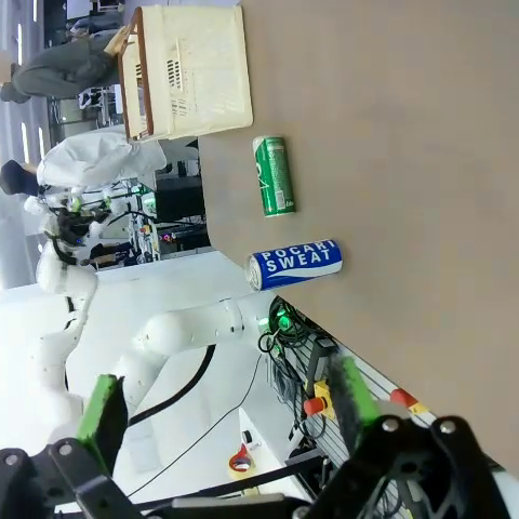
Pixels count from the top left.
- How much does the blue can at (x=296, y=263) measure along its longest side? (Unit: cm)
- 14 cm.
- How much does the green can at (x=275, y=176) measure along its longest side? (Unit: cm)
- 13 cm.
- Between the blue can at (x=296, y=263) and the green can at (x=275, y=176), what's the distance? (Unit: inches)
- 7 in.
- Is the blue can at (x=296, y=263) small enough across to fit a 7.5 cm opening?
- Yep.
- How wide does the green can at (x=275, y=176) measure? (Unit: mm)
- 56 mm.
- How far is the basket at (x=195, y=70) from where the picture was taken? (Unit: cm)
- 65 cm.
